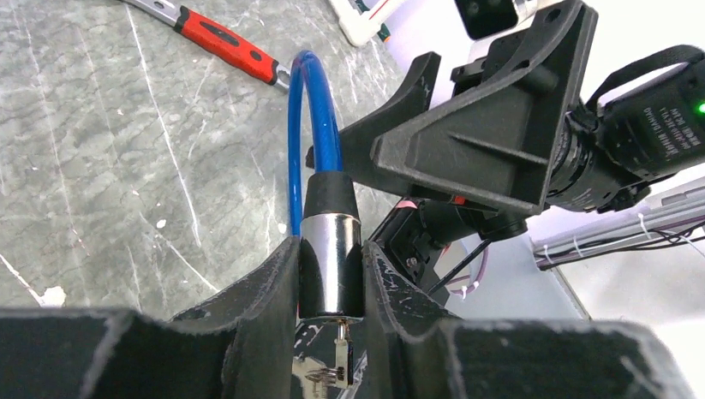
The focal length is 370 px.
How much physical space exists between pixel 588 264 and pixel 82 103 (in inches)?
35.50

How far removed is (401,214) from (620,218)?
448mm

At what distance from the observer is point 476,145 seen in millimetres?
161

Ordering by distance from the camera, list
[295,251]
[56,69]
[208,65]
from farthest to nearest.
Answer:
[208,65] → [56,69] → [295,251]

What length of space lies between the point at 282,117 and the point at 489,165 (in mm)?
283

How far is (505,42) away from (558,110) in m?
0.066

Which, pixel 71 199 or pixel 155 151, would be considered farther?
pixel 155 151

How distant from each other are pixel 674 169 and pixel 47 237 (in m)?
0.373

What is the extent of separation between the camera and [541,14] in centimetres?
17.9

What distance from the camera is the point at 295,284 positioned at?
11.9 centimetres

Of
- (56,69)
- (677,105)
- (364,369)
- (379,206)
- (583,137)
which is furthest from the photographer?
(379,206)

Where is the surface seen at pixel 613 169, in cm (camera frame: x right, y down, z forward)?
(17.1, -2.0, 24.2)

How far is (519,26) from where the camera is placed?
0.232 meters

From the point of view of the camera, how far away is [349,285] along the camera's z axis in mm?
136

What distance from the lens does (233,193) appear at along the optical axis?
1.063 feet

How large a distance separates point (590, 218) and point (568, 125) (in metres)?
0.574

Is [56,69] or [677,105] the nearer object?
[677,105]

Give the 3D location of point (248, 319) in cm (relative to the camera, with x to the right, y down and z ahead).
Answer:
(-2.0, 2.3, 7.0)

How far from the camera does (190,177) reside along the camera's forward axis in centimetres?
30.2

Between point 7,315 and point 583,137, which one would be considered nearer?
point 7,315

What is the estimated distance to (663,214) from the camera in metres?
0.607

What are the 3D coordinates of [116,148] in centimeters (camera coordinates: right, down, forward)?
(-17.6, -3.8, 27.1)

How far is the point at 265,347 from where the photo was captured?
75 millimetres
